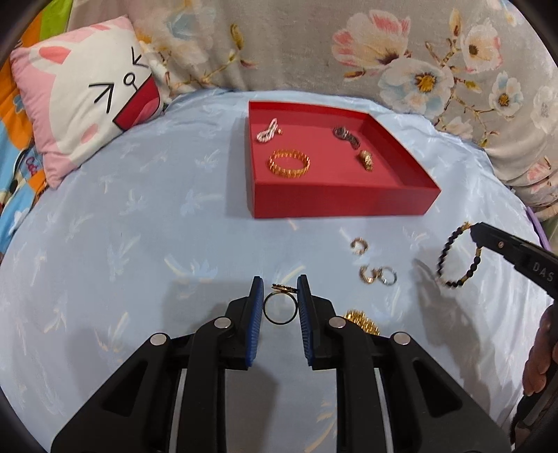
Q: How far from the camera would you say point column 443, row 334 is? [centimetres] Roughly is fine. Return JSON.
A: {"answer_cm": 15}
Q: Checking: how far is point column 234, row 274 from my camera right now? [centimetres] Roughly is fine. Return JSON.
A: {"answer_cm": 18}
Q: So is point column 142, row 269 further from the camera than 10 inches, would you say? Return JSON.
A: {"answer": false}
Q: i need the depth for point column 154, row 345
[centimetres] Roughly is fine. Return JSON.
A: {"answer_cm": 6}
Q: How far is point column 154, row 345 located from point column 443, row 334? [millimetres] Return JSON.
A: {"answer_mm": 239}
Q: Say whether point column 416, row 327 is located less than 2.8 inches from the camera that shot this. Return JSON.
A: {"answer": false}
